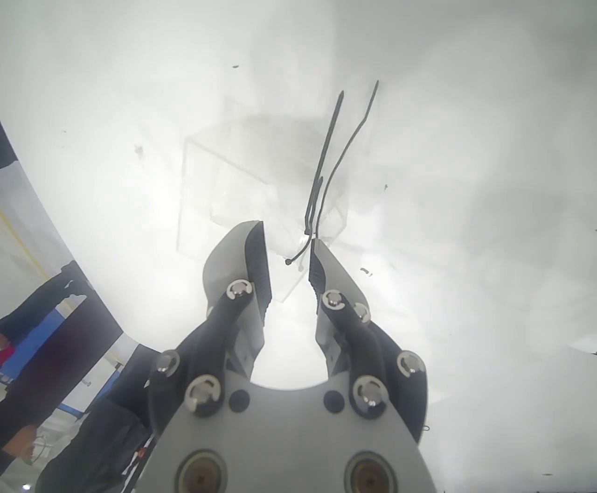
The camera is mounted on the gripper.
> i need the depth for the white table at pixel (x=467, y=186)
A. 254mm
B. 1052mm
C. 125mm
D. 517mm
C. 125mm
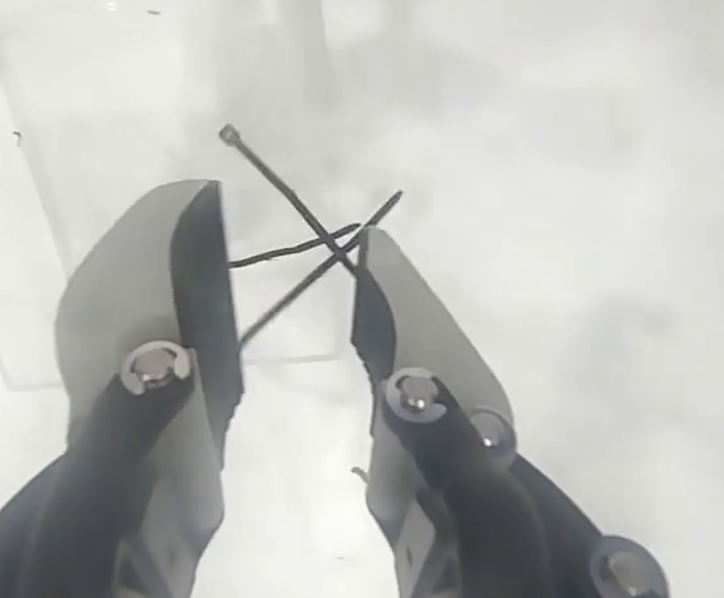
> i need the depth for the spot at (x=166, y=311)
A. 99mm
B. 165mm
A. 99mm
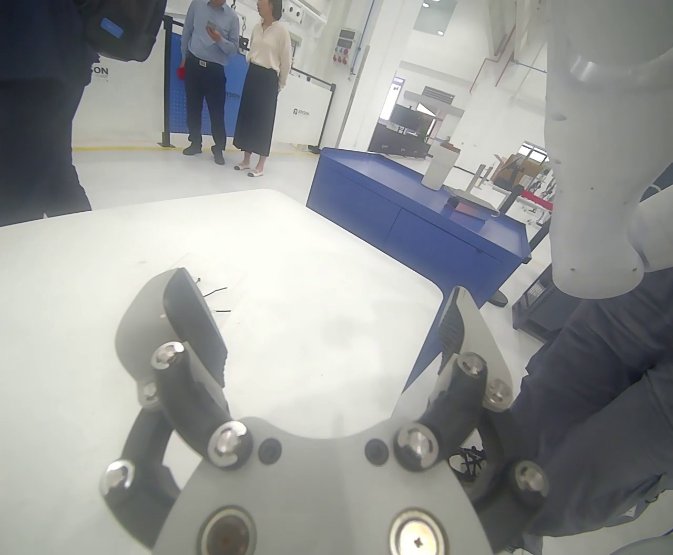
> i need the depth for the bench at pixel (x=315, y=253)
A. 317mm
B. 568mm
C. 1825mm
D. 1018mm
B. 568mm
